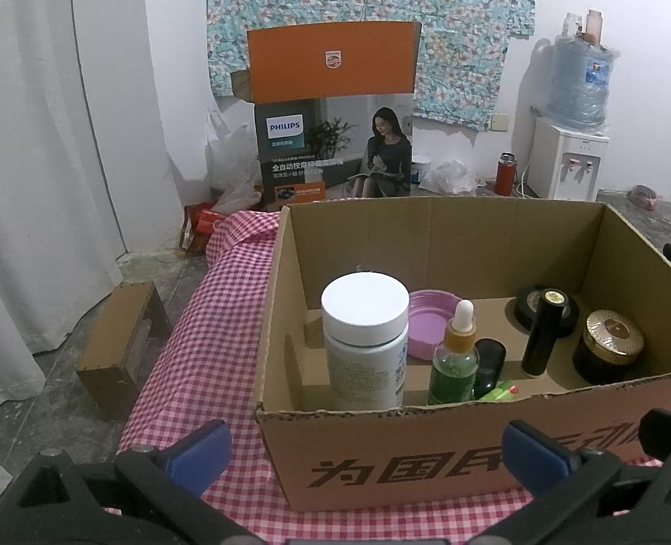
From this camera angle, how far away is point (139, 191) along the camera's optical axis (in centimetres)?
141.6

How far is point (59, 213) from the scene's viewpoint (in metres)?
1.13

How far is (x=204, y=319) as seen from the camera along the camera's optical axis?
1.361 ft

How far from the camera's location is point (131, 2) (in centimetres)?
106.2

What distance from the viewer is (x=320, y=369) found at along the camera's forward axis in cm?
34.6

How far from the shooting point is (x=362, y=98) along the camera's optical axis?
1.12m

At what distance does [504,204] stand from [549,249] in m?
0.07

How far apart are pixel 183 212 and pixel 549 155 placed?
1534 mm

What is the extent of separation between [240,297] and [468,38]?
1711 mm

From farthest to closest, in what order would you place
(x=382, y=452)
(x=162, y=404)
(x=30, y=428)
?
(x=30, y=428) > (x=162, y=404) > (x=382, y=452)

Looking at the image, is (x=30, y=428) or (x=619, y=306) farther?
(x=30, y=428)

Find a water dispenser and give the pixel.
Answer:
[569,157]

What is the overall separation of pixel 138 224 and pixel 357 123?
90.0 cm

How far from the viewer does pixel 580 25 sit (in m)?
1.35

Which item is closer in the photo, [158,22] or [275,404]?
[275,404]

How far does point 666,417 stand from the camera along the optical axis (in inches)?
3.70

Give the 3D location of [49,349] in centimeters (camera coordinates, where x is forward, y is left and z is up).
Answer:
(105.4, 87.3, -20.1)

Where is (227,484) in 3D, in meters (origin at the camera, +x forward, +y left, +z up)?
(0.256, 0.077, -0.142)
